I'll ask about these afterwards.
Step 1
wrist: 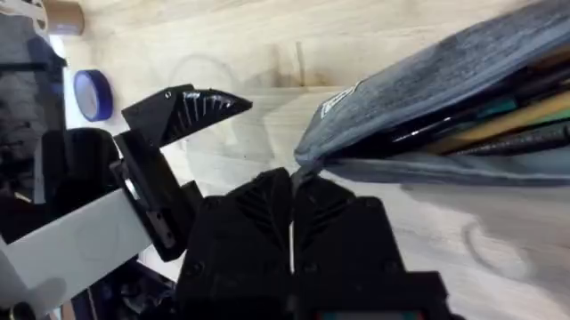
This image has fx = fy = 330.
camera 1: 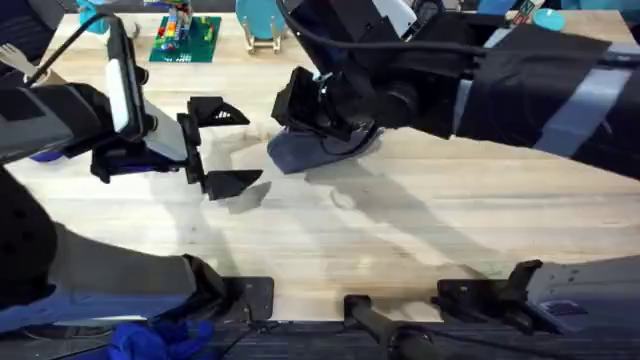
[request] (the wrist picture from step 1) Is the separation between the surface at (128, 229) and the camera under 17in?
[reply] yes
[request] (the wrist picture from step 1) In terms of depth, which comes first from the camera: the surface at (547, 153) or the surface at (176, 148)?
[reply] the surface at (547, 153)
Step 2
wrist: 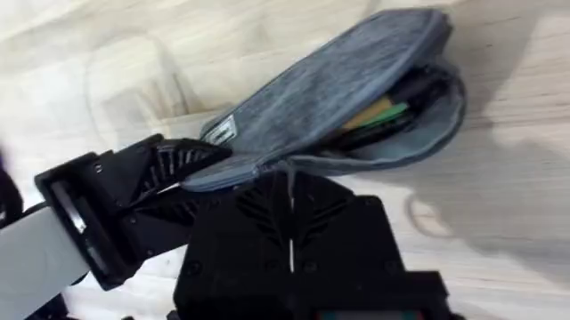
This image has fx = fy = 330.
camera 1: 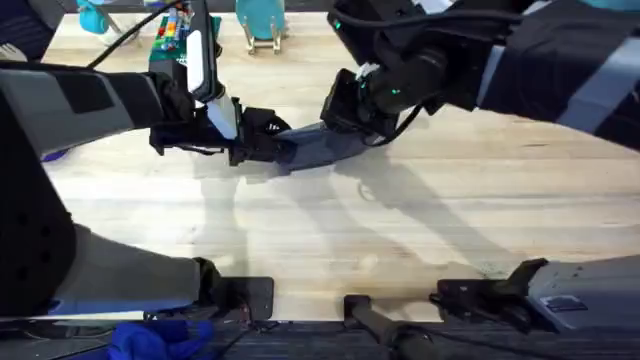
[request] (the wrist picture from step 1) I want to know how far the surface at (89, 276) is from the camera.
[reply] 9.7in
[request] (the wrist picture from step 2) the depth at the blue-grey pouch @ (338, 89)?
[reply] 8.0in
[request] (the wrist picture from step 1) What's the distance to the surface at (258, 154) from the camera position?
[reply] 16.0in
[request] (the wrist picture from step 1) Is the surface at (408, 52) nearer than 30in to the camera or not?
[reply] yes
